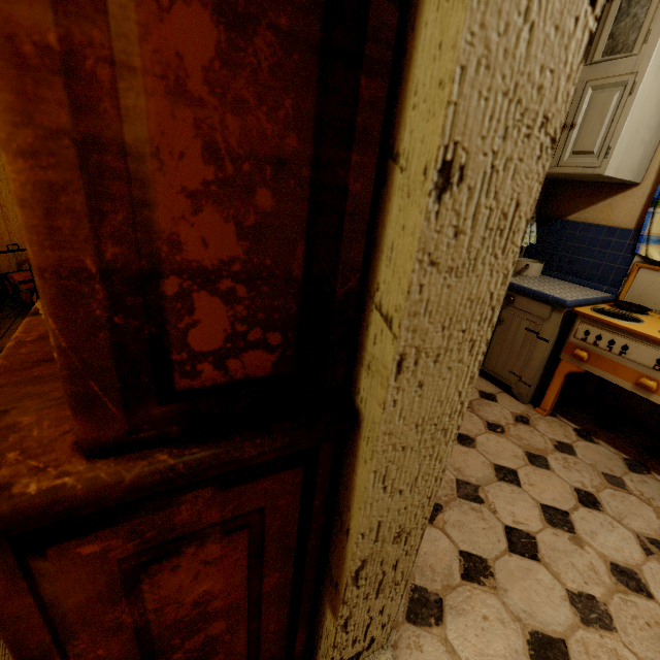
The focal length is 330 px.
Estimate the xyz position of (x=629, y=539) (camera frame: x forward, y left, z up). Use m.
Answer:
(1.50, -1.36, -0.96)

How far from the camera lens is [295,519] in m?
0.69

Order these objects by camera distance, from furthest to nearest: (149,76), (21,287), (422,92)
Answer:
(21,287) > (422,92) > (149,76)

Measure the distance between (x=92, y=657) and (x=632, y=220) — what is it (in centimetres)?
331

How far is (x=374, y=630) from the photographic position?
0.94 metres

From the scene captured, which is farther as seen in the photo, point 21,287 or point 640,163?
point 21,287

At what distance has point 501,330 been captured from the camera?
251cm

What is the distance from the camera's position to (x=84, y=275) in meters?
0.36

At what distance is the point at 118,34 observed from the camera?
295 mm

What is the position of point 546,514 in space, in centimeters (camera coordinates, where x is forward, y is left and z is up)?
(158, -103, -88)

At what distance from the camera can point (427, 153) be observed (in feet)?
1.32

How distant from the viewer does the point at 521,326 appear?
2.37 meters

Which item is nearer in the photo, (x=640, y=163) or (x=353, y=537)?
(x=353, y=537)

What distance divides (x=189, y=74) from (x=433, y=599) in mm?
1591

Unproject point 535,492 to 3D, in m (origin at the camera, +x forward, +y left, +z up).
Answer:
(1.69, -1.06, -0.83)

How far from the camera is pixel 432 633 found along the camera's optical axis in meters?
1.10

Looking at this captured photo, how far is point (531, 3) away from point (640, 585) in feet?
6.45

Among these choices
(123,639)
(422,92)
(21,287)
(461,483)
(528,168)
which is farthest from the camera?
(21,287)

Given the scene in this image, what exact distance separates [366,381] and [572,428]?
2.35 m

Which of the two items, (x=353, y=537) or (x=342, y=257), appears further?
(x=353, y=537)

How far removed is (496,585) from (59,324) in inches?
64.1

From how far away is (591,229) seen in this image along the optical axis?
247 centimetres

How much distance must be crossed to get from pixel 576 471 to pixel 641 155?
1996mm
